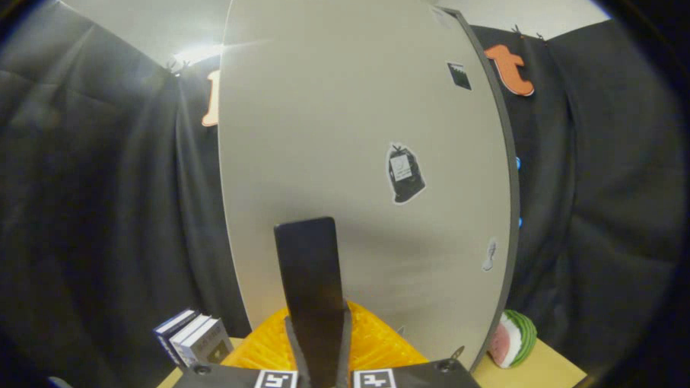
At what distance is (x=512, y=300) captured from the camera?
2.439 feet

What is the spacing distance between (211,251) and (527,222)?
1173mm

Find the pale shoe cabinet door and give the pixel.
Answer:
(360,147)

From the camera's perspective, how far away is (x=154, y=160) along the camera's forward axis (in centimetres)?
71.3

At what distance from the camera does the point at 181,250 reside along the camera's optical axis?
773mm

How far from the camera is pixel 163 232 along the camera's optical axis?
0.714 metres

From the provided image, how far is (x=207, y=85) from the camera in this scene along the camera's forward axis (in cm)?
85.0

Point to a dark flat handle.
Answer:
[310,277]

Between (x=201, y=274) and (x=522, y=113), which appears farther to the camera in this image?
(x=201, y=274)

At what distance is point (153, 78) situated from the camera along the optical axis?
0.678m

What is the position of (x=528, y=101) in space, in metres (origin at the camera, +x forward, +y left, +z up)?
(0.662, -0.672, 0.390)

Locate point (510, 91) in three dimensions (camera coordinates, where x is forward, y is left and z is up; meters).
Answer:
(0.673, -0.598, 0.423)

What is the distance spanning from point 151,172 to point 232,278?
21.75 inches

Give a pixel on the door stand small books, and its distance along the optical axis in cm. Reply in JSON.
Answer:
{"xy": [193, 339], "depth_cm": 36.1}

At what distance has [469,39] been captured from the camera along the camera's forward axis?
0.891 feet

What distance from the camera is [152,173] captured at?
0.700 meters

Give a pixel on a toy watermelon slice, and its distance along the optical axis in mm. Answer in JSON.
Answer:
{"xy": [512, 339], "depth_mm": 423}

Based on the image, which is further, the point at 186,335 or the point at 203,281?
the point at 203,281

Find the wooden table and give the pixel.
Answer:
(543, 380)

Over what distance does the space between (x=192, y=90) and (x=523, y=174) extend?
4.410 ft

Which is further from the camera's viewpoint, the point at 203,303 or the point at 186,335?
the point at 203,303

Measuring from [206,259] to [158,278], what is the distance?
21.9cm
